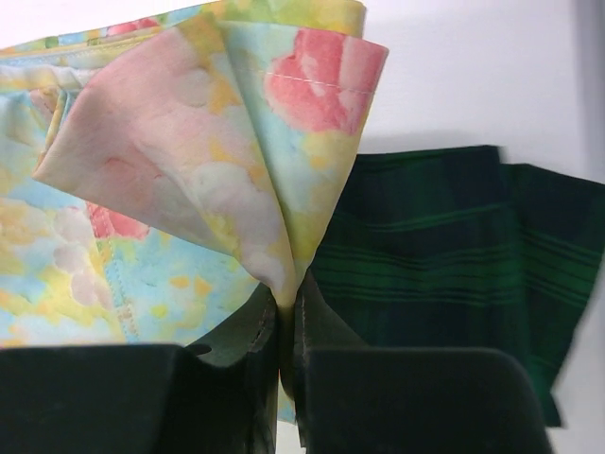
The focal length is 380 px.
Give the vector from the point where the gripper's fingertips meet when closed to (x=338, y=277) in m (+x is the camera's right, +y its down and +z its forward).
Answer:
(0.030, 0.016, 0.124)

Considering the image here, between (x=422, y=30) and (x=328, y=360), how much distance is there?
0.349m

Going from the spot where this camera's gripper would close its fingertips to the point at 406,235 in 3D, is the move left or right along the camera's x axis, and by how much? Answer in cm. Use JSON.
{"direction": "right", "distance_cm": 8.1}

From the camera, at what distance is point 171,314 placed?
0.150 meters

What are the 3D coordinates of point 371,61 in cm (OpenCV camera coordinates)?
(1.9, -4.6, 10.2)

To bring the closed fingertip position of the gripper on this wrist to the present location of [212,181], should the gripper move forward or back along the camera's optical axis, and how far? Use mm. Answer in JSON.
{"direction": "back", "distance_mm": 46}

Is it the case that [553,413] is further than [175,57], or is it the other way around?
[553,413]

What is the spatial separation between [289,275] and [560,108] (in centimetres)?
30.9

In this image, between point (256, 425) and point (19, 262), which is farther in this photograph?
point (19, 262)

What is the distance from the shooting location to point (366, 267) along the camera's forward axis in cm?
27.5

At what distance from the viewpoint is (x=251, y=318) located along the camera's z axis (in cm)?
9.4

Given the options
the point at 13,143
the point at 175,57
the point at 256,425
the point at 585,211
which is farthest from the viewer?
the point at 585,211

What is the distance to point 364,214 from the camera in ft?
0.922

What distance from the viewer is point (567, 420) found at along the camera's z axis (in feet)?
0.937

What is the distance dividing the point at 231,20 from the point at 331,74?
0.032m

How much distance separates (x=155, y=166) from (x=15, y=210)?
0.283ft

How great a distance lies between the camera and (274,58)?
100 millimetres

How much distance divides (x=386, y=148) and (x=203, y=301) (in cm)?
22.0

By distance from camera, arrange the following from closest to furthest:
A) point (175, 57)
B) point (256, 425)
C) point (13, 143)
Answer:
point (256, 425) → point (175, 57) → point (13, 143)

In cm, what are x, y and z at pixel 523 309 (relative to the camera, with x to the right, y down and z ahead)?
(15.5, 5.7, 26.2)

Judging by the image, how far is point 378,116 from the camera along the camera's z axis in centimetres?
31.4

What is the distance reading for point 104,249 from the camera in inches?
5.88

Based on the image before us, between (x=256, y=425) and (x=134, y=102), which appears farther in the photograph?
(x=134, y=102)

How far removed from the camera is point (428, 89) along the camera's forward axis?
312mm

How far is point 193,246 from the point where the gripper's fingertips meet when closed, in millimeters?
40

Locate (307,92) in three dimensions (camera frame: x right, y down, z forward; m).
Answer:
(0.001, -0.037, 0.101)

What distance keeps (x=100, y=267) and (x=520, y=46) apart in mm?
347
